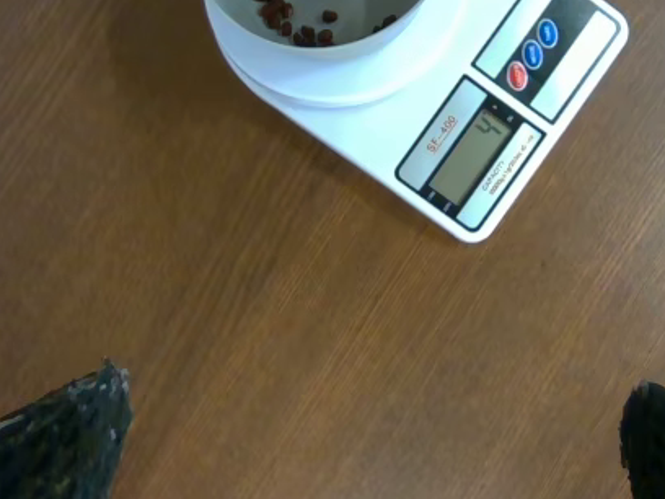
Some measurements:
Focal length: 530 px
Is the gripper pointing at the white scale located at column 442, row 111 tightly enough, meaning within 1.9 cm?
no

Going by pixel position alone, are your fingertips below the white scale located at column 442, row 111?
yes

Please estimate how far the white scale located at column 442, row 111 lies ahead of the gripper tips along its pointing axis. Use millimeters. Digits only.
213

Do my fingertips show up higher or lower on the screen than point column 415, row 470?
higher

